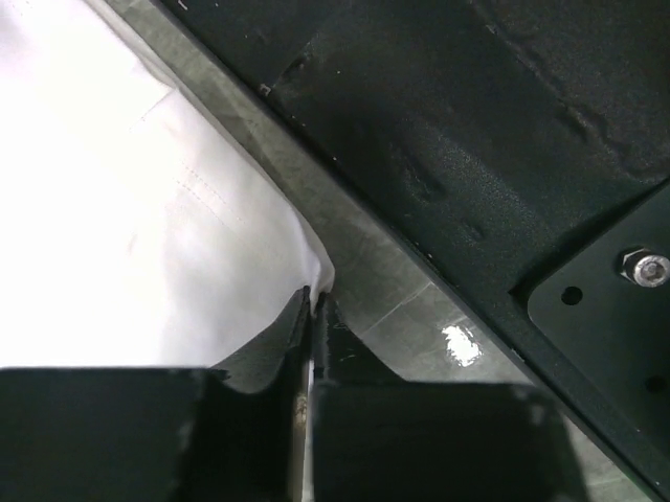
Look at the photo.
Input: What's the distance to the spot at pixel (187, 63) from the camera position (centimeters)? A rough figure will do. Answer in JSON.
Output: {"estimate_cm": 14}
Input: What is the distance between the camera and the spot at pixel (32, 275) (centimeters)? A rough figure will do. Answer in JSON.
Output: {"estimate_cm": 17}
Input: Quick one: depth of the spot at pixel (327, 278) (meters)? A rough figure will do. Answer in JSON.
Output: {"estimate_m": 0.15}
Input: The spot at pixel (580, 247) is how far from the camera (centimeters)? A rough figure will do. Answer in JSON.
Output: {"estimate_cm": 13}
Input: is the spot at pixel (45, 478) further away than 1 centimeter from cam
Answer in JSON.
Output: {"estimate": true}
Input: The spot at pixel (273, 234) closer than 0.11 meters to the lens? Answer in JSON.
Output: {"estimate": false}
